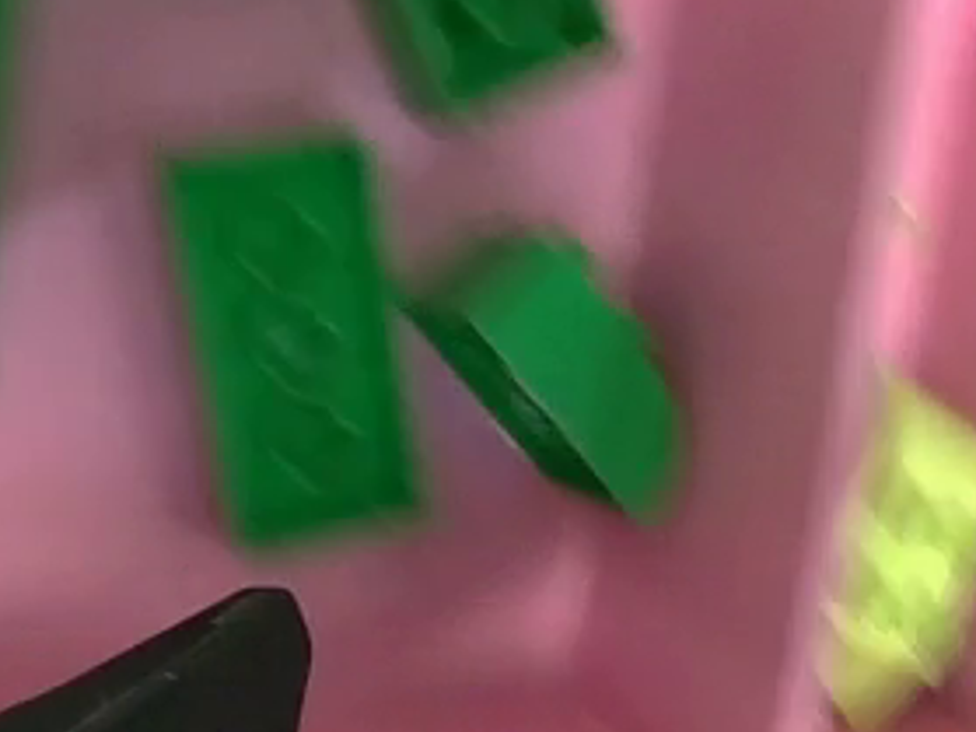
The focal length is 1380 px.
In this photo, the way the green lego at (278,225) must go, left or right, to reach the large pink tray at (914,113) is right.
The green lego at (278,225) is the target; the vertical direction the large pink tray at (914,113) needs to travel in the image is down.
